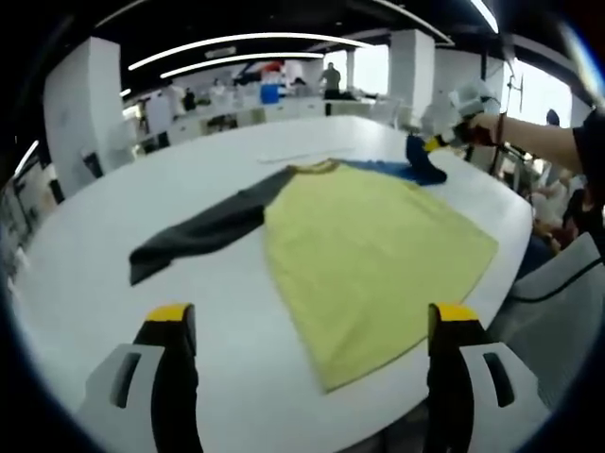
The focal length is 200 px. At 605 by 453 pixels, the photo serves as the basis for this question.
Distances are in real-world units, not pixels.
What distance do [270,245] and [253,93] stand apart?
2.453m

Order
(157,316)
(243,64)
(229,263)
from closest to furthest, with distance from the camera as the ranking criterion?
(157,316), (229,263), (243,64)

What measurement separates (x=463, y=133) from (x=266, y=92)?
2442 millimetres

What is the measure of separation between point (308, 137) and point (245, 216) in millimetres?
520

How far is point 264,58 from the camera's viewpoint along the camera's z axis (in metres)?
4.555

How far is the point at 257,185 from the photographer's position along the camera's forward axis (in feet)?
1.376

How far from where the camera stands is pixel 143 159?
0.743m

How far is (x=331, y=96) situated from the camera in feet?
8.307

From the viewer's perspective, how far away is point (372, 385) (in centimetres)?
13.4

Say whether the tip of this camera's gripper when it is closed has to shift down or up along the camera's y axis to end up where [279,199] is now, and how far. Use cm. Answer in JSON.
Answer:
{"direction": "up", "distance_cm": 9.4}

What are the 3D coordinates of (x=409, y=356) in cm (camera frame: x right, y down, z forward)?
(10.0, 13.5, 15.2)

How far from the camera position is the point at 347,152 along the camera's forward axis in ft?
1.910

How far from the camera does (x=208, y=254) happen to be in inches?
10.55

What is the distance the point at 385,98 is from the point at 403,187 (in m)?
2.503

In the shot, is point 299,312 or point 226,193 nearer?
point 299,312

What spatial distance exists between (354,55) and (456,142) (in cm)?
638.1

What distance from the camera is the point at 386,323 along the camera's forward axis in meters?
0.185

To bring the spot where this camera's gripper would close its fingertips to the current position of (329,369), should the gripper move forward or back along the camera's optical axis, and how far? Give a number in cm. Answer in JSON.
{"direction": "forward", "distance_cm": 2.7}

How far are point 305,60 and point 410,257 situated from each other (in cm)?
700.3

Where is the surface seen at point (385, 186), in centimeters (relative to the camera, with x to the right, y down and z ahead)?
(16.1, -7.9, 40.8)

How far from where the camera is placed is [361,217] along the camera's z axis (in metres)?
0.325

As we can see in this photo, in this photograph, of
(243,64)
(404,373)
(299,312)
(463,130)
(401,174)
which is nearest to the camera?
(404,373)

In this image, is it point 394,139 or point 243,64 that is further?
point 243,64

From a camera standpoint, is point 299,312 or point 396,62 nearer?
point 299,312

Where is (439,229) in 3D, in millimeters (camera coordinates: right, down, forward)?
(222, 12, 298)

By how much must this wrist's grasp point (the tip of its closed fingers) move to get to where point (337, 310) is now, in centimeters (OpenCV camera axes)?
(3.2, 4.4, 7.7)

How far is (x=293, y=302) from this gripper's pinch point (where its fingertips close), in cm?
9.7
